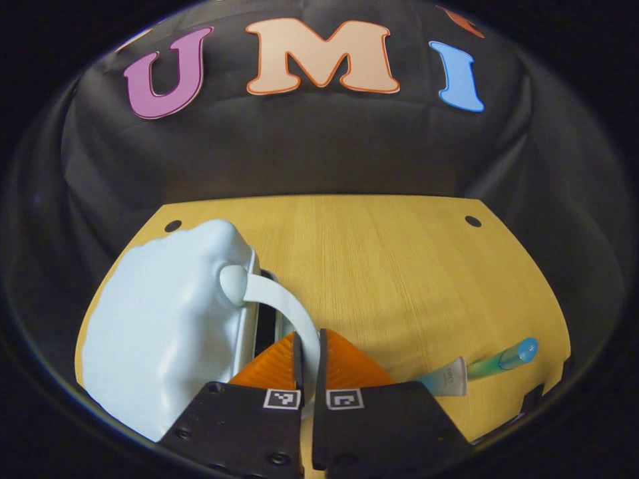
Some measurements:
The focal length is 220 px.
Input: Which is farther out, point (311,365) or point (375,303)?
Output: Point (375,303).
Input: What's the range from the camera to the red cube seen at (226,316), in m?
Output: Not in this picture.
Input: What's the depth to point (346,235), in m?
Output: ~0.483 m.
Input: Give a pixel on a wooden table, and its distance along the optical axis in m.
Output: (395,266), 0.408 m
